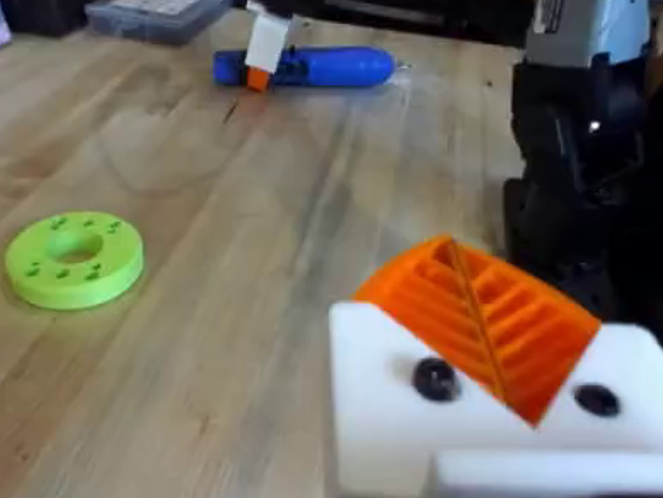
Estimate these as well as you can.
* **true distance the spot at pixel (236,72) to the spot at pixel (357,55):** 14cm
* **3D dist the spot at pixel (125,359) to the spot at pixel (23,229):** 16cm
* **viewer distance to the spot at pixel (200,21):** 82cm
* **the spot at pixel (200,21) → the spot at pixel (280,92) length:** 21cm
* **the spot at pixel (280,92)/the spot at pixel (125,359) closer to camera:** the spot at pixel (125,359)
* **the spot at pixel (357,55) camera range:** 70cm
